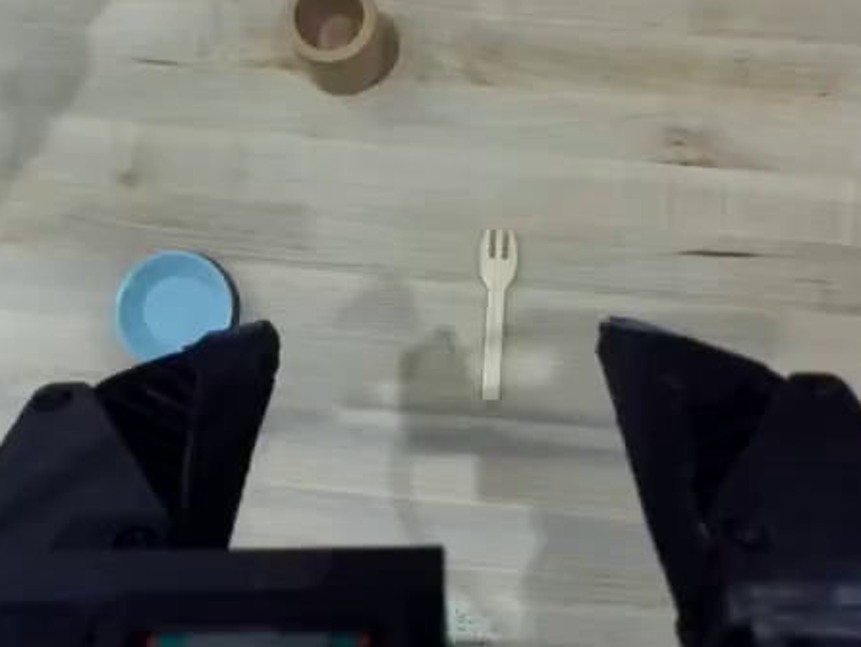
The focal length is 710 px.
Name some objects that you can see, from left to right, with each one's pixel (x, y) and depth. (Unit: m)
1. teal object: [170, 300], 0.477 m
2. wooden fork: [499, 248], 0.475 m

